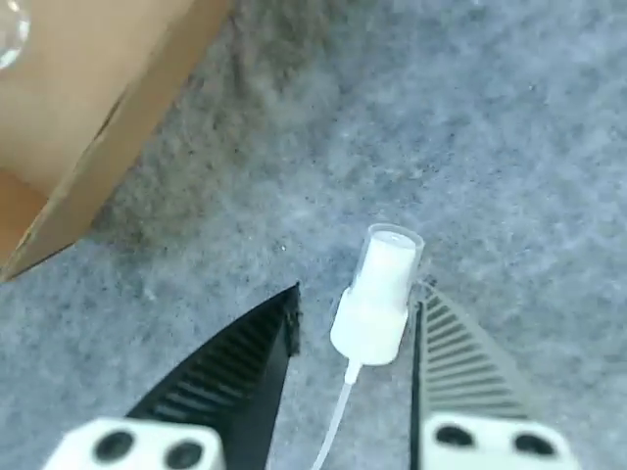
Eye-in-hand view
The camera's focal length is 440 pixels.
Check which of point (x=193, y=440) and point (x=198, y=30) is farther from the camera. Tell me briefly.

Comparing point (x=193, y=440) with point (x=198, y=30), the object at greater depth is point (x=198, y=30).

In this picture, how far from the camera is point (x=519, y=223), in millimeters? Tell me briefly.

The camera is separated from point (x=519, y=223) by 140 mm.

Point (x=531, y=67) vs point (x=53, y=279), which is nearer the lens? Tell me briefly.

Between point (x=531, y=67) and point (x=53, y=279), the one closer to the camera is point (x=531, y=67).

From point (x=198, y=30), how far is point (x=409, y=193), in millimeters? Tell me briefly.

Point (x=198, y=30) and point (x=409, y=193) are 76 mm apart.

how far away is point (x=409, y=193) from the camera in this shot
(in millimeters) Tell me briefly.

Relative to the camera, point (x=409, y=193) sits at a depth of 140 mm.

